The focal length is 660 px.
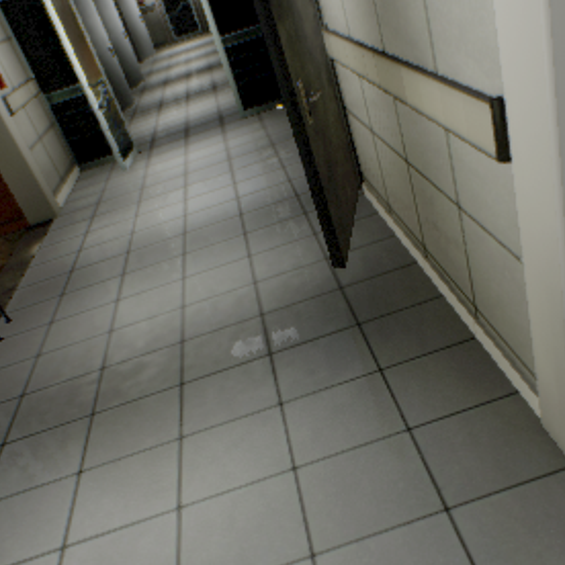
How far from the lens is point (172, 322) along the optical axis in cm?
431

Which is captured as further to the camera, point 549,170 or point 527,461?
point 527,461

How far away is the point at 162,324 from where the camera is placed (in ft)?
14.2

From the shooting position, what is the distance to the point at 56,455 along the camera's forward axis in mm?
3306

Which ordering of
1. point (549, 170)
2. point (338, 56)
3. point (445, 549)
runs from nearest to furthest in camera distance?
point (549, 170) → point (445, 549) → point (338, 56)

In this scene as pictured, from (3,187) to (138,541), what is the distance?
19.3 feet

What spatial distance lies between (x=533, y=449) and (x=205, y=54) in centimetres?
1737

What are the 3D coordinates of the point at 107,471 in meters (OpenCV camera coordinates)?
(-0.80, 0.90, 3.03)

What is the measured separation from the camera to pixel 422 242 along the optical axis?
148 inches

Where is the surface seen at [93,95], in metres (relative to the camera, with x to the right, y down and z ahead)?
(-2.10, -2.01, 8.39)

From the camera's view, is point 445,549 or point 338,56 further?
point 338,56

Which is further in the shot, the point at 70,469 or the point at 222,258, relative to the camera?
the point at 222,258

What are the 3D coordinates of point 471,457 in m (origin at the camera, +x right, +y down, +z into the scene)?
(0.72, 0.66, 2.34)

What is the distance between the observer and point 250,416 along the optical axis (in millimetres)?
3067

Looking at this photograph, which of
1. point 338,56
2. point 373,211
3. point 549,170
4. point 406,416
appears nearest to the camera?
point 549,170

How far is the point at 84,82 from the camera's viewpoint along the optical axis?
828 cm

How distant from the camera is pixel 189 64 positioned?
1734cm

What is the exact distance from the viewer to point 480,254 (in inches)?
106

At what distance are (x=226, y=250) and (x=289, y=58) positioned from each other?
1.74 metres

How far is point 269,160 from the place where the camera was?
23.5ft

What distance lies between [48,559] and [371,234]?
291 cm

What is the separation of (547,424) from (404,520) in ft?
2.16

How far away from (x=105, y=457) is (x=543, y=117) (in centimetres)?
244
